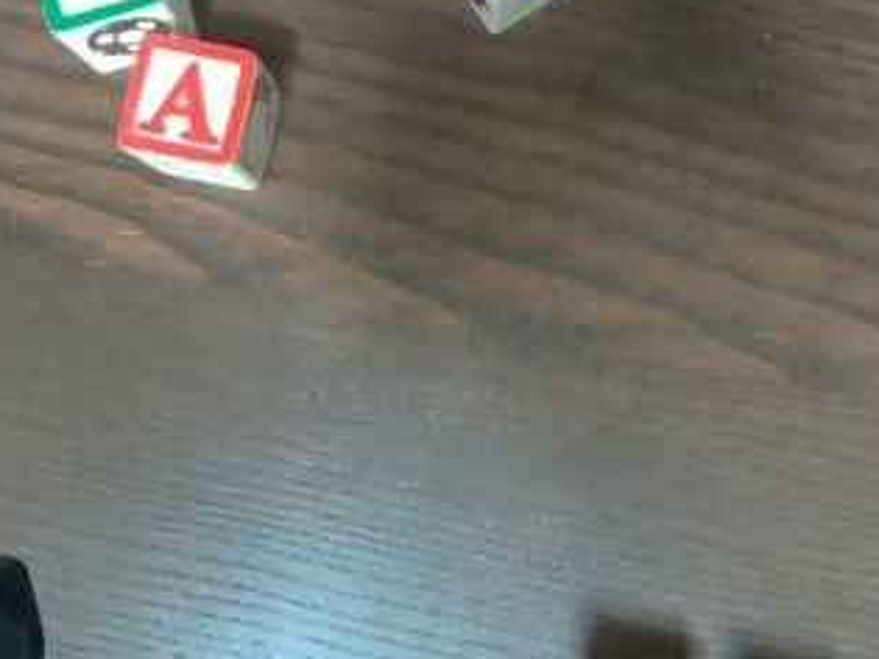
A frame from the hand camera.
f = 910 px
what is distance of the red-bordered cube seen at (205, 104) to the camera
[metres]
0.223 m
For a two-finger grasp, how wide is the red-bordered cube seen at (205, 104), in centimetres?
3.7 cm
